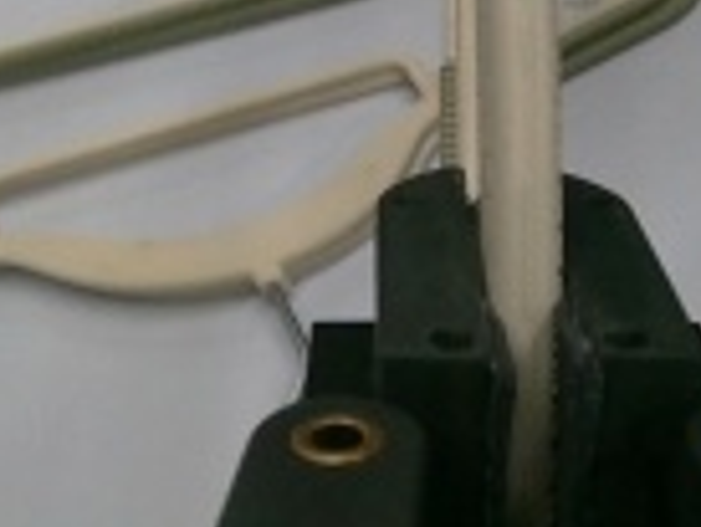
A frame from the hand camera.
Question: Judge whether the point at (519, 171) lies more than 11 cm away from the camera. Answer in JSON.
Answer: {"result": false}

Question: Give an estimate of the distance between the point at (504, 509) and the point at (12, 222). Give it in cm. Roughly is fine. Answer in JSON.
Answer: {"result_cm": 27}

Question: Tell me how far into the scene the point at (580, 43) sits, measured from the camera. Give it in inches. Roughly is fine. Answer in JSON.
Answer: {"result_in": 15}

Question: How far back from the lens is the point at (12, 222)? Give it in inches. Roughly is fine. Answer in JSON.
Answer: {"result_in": 13}

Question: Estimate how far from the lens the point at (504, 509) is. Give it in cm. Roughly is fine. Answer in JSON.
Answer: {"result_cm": 9}

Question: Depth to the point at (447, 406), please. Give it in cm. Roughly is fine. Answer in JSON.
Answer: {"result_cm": 8}

